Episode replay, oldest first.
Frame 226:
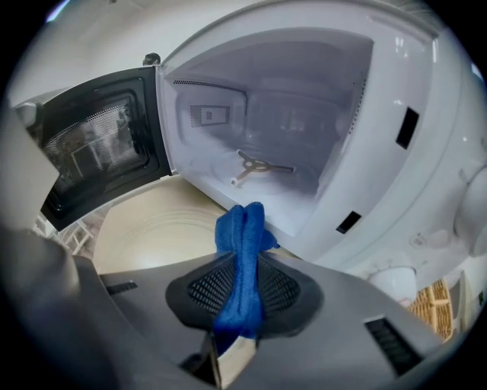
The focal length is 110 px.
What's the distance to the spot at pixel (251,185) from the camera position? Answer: 210mm
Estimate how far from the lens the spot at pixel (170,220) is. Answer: 172mm
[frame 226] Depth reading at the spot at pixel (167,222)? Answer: 168mm
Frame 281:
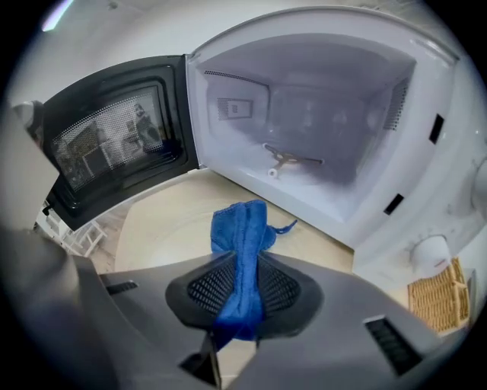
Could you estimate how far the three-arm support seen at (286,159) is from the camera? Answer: 241mm
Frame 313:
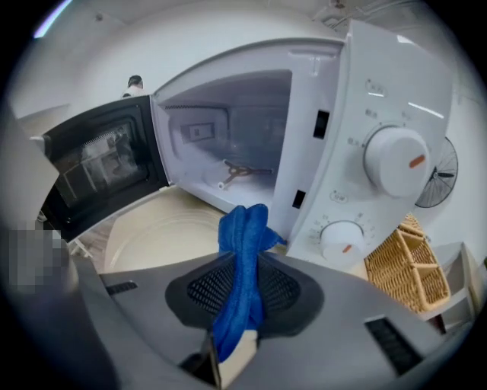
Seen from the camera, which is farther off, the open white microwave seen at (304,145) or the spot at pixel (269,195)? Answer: the spot at pixel (269,195)
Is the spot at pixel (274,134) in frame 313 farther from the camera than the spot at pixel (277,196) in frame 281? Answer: yes
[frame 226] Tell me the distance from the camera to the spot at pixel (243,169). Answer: 249mm
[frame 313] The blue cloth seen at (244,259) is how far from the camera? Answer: 102mm
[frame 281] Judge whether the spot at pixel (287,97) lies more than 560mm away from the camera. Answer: no
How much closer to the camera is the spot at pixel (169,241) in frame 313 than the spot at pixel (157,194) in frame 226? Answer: 42mm
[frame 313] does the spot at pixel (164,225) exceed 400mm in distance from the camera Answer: no
